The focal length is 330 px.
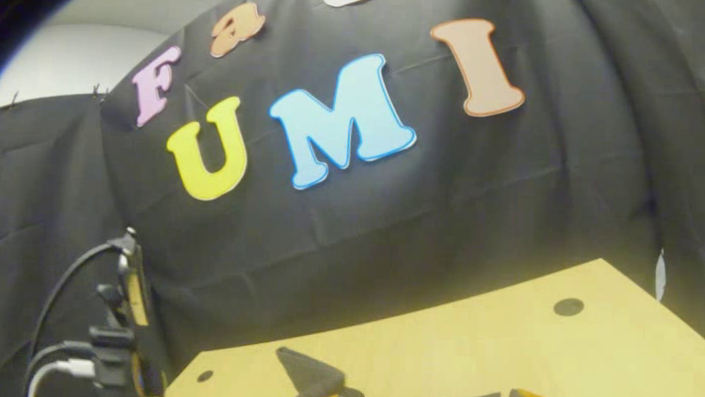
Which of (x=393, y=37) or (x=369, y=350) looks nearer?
(x=369, y=350)

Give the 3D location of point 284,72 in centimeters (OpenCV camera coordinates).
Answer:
(-21.0, -41.7, 84.9)

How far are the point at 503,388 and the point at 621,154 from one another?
0.74m

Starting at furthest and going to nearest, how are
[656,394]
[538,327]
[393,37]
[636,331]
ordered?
[393,37] → [538,327] → [636,331] → [656,394]

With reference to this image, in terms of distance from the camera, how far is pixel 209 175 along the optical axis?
0.96 metres

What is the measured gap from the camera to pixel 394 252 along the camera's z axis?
2.601 feet

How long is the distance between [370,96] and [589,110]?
57.1 centimetres

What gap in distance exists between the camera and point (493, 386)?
0.33 metres

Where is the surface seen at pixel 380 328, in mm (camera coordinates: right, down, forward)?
(54, 325, 651)

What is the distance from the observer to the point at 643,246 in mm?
616

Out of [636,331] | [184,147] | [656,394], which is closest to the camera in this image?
[656,394]

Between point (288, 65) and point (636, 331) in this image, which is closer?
point (636, 331)

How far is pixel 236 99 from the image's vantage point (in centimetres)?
90.9

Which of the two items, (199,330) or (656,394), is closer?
(656,394)

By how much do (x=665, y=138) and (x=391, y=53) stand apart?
28.67 inches

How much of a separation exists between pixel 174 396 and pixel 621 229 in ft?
4.43

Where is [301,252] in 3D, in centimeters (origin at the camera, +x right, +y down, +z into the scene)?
(-14.5, 16.6, 87.5)

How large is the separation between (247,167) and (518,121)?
0.75m

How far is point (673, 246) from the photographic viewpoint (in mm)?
491

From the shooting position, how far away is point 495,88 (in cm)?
71.2

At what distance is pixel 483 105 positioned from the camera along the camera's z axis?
0.72 meters

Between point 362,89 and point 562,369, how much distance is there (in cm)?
79.6

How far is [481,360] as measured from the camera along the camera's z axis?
1.327 ft
